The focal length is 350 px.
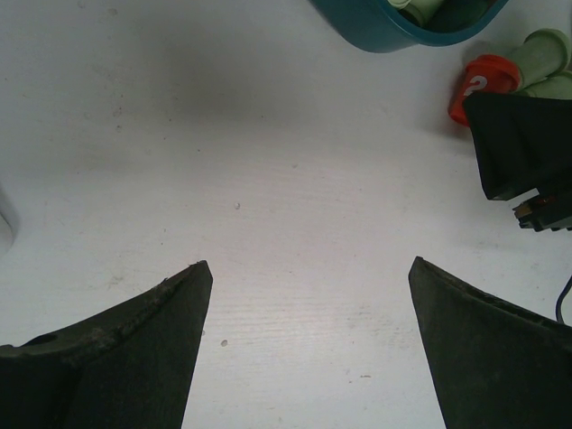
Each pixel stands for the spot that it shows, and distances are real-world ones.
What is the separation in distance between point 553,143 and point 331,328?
0.177 m

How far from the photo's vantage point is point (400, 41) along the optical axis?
0.193 metres

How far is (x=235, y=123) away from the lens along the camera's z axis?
0.212 meters

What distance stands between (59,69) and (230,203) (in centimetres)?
11.3

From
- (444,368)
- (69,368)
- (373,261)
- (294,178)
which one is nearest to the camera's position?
(69,368)

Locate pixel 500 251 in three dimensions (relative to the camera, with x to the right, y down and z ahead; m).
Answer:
(0.185, 0.032, 0.302)

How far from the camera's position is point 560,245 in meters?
0.327

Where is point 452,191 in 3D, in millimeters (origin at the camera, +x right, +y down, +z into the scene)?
(130, -18, 275)

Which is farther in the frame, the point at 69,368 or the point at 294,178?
the point at 294,178

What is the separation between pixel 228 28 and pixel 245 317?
0.586 feet

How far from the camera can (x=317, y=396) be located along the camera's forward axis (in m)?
0.264

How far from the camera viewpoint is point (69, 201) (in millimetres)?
190

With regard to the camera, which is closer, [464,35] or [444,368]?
[444,368]

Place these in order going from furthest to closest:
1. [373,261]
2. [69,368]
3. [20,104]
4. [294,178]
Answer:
1. [373,261]
2. [294,178]
3. [20,104]
4. [69,368]

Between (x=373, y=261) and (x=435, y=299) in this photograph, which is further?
(x=373, y=261)

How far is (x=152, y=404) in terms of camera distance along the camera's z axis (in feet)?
0.301

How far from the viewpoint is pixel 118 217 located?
0.199 meters

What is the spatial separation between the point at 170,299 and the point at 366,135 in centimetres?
18.3

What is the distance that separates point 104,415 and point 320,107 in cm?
20.2

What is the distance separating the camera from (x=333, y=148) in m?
0.236

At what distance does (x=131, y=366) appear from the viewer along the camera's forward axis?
80 millimetres

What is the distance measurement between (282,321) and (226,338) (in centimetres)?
3.9

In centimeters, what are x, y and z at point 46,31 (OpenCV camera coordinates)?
(-12.0, -9.1, 17.5)
